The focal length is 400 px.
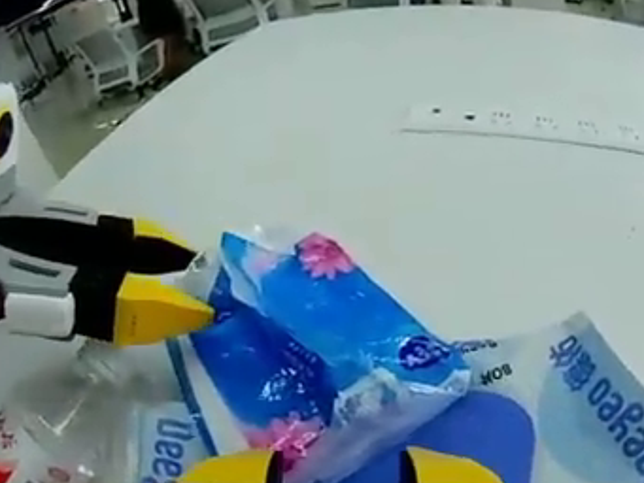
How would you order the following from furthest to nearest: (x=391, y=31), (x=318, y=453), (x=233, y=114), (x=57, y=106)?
1. (x=57, y=106)
2. (x=391, y=31)
3. (x=233, y=114)
4. (x=318, y=453)

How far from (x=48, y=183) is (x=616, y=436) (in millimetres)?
2110

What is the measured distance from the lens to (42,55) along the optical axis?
4095 mm

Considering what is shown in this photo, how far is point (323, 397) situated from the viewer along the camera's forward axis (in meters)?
0.14

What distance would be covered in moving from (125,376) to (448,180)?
25.0cm

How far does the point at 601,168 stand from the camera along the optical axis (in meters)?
0.25

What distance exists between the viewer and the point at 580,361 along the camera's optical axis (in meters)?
0.14

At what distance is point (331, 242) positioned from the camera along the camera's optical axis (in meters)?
0.23

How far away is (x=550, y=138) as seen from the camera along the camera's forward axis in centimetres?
29.2

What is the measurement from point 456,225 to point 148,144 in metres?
0.39

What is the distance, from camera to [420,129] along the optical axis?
0.34 m

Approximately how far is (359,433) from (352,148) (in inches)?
10.17

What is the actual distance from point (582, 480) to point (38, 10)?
255.31 inches

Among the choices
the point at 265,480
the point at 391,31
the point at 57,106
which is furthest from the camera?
the point at 57,106

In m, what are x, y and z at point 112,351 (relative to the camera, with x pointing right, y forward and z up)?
(-0.109, 0.179, -0.055)

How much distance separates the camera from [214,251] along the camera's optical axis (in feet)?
0.72

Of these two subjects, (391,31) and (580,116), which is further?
(391,31)

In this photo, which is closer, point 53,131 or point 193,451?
point 193,451

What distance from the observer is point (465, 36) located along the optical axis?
0.54 metres

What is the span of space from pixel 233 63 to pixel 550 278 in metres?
0.64

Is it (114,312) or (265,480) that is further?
(114,312)

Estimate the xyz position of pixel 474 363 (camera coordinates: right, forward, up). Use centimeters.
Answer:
(6.8, 16.2, -5.4)

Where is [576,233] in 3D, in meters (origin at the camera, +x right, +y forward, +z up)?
(0.160, 0.214, 0.008)
